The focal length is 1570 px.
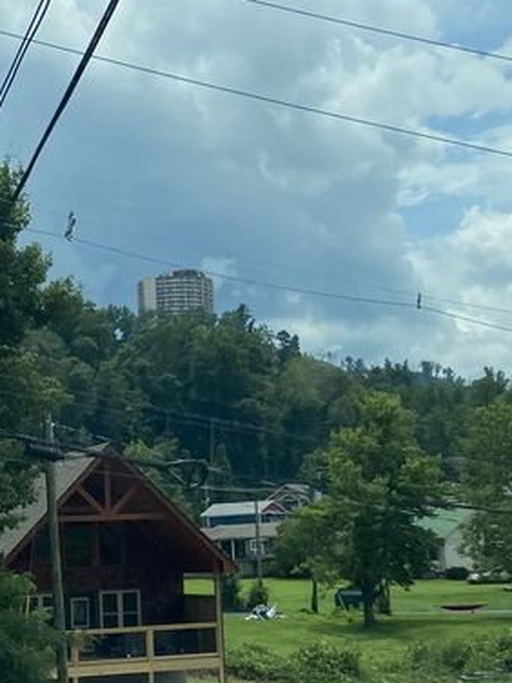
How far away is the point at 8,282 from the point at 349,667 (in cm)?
3361

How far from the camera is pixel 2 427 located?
3308 cm

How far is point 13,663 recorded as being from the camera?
30.4 metres

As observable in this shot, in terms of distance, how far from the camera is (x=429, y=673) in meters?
65.4

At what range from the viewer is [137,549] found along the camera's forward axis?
49461 millimetres

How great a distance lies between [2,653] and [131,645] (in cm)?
1592

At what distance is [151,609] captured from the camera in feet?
161

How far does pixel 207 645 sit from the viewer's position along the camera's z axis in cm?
4708

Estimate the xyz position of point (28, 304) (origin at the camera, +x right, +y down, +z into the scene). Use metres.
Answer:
(-4.83, -0.79, 33.16)

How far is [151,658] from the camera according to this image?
45.0 metres

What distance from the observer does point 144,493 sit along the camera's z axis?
155ft

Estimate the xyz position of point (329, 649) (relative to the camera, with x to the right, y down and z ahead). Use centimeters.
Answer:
(285, 1206, 6257)

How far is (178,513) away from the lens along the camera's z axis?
47516 mm

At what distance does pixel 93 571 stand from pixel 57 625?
16221 millimetres

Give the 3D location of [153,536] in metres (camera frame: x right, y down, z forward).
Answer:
(-3.21, 6.10, 49.33)
